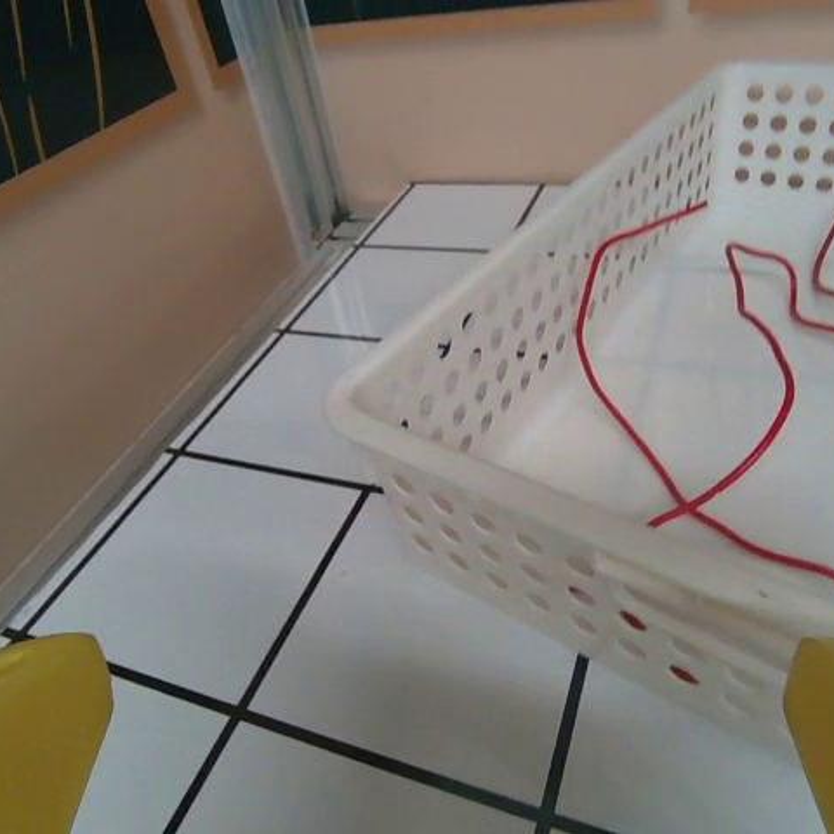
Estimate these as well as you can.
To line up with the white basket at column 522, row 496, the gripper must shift right.
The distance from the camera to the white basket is 16 cm.
